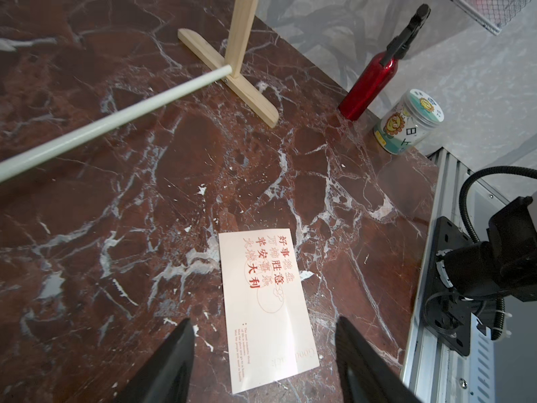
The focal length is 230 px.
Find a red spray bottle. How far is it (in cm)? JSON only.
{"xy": [381, 69], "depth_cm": 38.4}
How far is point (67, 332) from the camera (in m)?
0.18
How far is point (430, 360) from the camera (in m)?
0.28
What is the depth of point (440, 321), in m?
0.30
